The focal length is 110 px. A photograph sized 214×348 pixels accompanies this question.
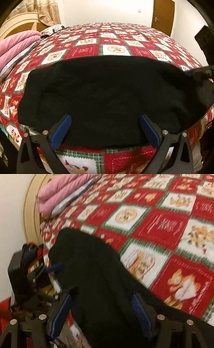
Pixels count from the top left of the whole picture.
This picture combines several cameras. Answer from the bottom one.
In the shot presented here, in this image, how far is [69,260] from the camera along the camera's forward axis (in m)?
0.261

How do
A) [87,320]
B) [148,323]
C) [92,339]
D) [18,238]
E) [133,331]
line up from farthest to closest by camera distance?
[18,238] > [87,320] > [92,339] > [133,331] > [148,323]

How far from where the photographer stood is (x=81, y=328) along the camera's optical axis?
6.21 inches

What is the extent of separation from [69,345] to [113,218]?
357 mm

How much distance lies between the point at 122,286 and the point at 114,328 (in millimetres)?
60

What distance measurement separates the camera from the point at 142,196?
249 millimetres

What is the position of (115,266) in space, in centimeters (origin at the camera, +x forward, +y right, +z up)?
(17.6, 1.3, -0.9)

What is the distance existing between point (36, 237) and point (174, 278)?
1190 mm

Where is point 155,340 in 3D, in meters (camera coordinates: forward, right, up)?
(0.051, 0.032, -0.050)

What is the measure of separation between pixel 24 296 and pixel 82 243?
0.173 m

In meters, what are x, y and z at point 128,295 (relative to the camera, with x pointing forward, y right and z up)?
(0.141, 0.029, -0.046)

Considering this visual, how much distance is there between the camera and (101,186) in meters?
0.497

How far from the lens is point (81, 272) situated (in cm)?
21.6

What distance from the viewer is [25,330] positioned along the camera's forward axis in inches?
1.99

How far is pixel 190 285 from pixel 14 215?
1.254m

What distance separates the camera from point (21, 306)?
0.157 metres

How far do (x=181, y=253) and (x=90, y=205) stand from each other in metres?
0.382

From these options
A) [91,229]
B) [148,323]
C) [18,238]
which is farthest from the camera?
[18,238]

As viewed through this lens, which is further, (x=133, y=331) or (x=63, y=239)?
(x=63, y=239)

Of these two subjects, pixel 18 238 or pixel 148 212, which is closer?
pixel 148 212

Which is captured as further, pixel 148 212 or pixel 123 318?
pixel 148 212

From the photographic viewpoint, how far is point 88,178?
2.087 feet

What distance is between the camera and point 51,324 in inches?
2.33
